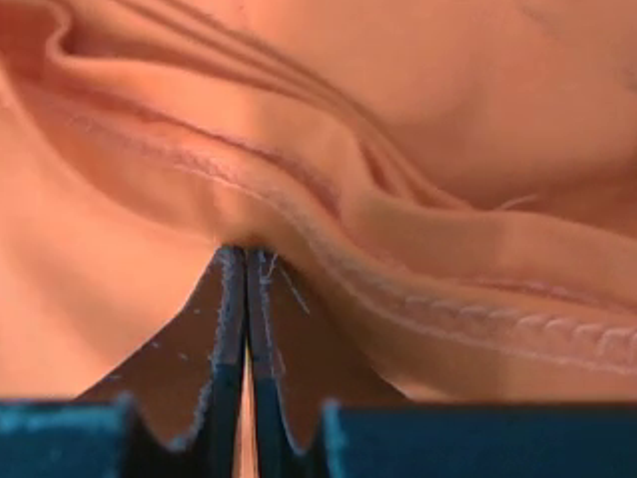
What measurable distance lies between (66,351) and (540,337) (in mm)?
104

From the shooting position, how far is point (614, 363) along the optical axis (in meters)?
0.126

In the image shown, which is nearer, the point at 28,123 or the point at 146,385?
the point at 146,385

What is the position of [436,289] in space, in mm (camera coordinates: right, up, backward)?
(20, -8, -136)

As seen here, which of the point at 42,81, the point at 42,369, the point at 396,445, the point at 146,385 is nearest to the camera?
the point at 396,445

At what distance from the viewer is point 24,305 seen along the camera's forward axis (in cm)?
17.6

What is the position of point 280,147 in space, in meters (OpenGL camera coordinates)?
(-0.007, 0.018, -0.148)

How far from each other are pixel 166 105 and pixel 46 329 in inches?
2.44

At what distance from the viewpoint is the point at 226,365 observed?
9.3 centimetres

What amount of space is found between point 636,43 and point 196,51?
77 mm

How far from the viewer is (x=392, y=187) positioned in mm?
145

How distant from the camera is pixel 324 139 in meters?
0.145

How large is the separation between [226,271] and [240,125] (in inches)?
1.25

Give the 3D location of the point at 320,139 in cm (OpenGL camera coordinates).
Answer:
(0.0, 1.9, -14.5)

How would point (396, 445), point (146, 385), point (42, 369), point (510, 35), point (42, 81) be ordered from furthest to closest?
point (42, 369) > point (42, 81) > point (510, 35) > point (146, 385) > point (396, 445)

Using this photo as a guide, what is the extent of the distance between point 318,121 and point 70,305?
0.072 m

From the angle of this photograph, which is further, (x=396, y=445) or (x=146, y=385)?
(x=146, y=385)

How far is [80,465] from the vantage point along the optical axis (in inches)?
1.30

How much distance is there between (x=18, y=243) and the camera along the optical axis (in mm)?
169

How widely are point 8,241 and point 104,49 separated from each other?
0.050 meters

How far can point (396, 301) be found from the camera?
5.42 inches

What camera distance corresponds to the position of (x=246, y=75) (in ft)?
0.478

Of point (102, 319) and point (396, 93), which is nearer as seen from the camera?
point (396, 93)
